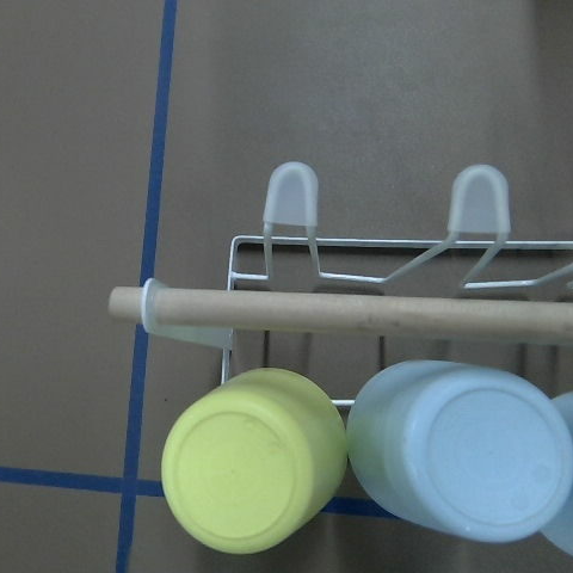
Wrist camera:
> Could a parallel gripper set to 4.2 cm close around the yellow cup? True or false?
False
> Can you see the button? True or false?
False
